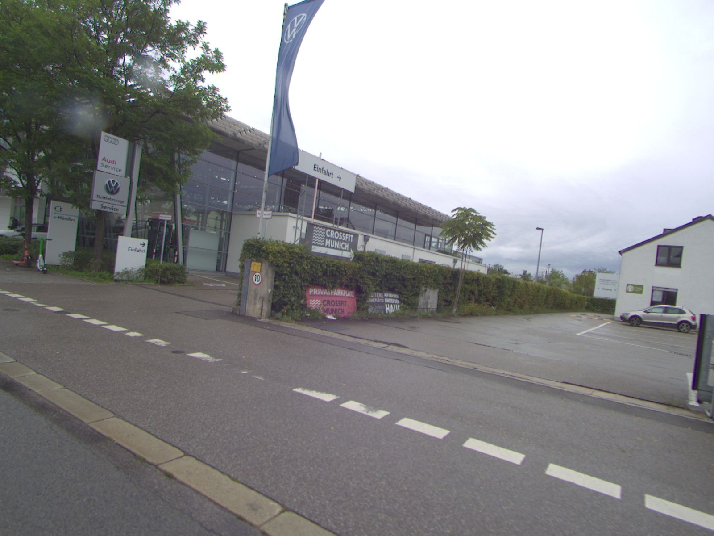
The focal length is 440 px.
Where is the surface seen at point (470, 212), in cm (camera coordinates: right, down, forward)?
(450, -209, 1745)

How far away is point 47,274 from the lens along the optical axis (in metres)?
15.1

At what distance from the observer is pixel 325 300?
38.3ft

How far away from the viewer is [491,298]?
23.2 metres

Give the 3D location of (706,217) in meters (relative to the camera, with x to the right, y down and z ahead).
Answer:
(22.77, -3.14, 28.48)

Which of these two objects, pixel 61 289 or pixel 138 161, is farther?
pixel 138 161

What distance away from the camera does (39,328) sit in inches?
277

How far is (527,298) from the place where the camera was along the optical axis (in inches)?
1100

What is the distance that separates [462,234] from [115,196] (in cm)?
1271

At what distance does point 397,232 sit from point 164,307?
1472 inches

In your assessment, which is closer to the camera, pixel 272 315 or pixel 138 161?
pixel 272 315

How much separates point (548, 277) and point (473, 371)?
6687 cm

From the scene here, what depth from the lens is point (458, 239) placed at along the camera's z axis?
17.8m

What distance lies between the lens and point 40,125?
19.5m

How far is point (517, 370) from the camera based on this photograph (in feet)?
23.1

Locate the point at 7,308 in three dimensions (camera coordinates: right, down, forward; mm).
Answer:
(-6739, 764, 8560)

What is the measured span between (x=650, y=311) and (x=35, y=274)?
101 ft

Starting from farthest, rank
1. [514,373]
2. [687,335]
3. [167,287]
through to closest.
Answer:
[687,335] > [167,287] > [514,373]

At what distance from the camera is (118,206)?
1504cm

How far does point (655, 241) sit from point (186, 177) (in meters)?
30.0

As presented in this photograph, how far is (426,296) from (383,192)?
641 inches

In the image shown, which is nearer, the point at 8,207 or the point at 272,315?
the point at 272,315

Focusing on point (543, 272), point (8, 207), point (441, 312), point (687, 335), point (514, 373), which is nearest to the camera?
point (514, 373)
